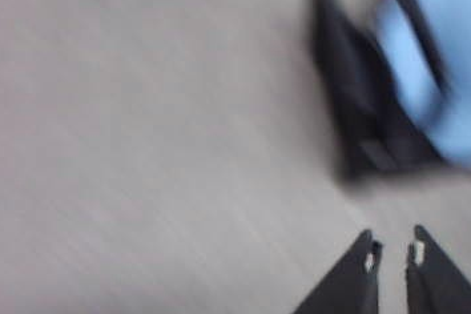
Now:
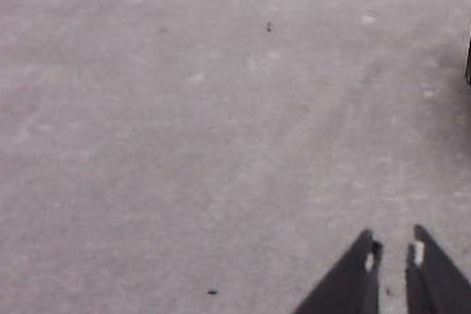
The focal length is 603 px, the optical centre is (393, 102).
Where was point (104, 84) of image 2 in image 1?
out of view
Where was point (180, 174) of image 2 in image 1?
[26, 214]
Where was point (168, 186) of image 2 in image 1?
[16, 230]
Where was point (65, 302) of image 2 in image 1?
out of view
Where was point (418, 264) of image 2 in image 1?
on the gripper
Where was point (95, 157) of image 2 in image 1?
out of view
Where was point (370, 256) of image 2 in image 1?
on the gripper
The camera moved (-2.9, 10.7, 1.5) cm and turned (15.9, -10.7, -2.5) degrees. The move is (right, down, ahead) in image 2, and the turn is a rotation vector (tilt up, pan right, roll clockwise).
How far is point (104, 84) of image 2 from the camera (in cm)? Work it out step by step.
Same point in image 1: out of view, so can't triangulate
Depth ≈ 38.5 cm
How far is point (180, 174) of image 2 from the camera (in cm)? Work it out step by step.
Same point in image 1: (26, 214)
Lens distortion: small
Corrected for the turn = (26, 214) rotated by (-15.9, 10.7, 2.5) degrees = (134, 367)
Disparity in y = 367 - 174 = 193 px
Pixels from centre = 367 - 102 = 265 px
Depth = (focal length * move down - pixels from centre * move ahead) / disparity = (603 * 10.7 - 265 * 1.5) / 193 = (6452.1 - 397.5) / 193 = 6054.6 / 193 = 31.4 cm
